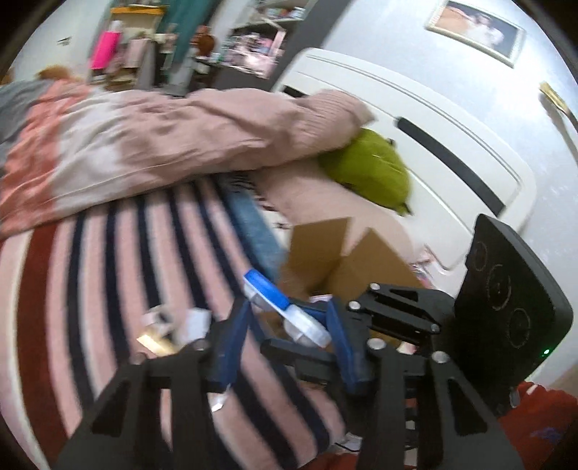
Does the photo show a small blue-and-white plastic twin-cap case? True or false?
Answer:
True
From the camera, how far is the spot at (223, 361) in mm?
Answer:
73
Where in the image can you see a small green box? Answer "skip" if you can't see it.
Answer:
skip
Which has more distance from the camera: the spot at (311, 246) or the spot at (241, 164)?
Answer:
spot at (241, 164)
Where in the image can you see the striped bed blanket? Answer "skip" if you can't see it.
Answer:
(108, 289)
